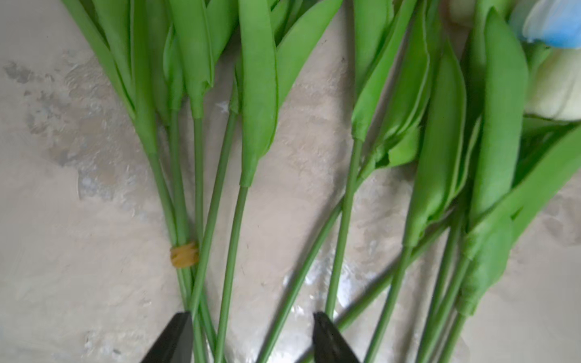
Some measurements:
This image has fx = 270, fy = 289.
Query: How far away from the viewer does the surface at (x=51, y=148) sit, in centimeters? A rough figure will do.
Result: 15cm
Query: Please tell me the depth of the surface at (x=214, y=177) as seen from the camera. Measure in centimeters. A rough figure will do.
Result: 16cm
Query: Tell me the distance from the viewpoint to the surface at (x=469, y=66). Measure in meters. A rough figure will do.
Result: 0.16m
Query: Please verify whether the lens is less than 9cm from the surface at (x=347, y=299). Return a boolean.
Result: false
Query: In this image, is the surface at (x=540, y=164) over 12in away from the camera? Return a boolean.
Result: false
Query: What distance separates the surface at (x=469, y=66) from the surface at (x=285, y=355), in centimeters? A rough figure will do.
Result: 19cm
